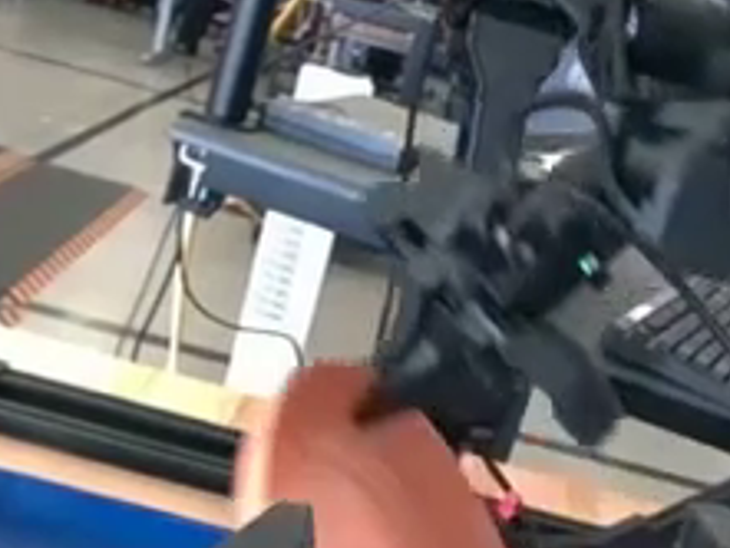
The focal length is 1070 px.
Q1. From this vantage point, how far off is the spot at pixel (104,447)? Answer in m.
A1. Close to 0.887 metres.

Q2. What depth would a depth sensor at the camera report for the spot at pixel (117,440)? Answer in m.
A2. Around 0.896 metres.

Q3. what depth is the spot at pixel (721,209) at
Answer in m.
A3. Close to 0.470 metres.

Q4. How far apart, point to point, are the spot at pixel (569,272) and the spot at pixel (117,440)? Answer in m.
A4. Straight line: 0.518 metres.

Q5. From the camera, how far is the spot at pixel (523,311)? Answer in m.
A5. Somewhere near 0.501 metres.

Q6. The spot at pixel (602,387) — depth? Answer in m.
A6. 0.478 metres.

Q7. What distance separates the spot at pixel (104,447) from the spot at pixel (721,209)? Answer in m.
A7. Approximately 0.586 metres.

Q8. 0.8 metres — is the spot at pixel (701,156) closer than that to the camera? (yes/no)
A8. Yes.

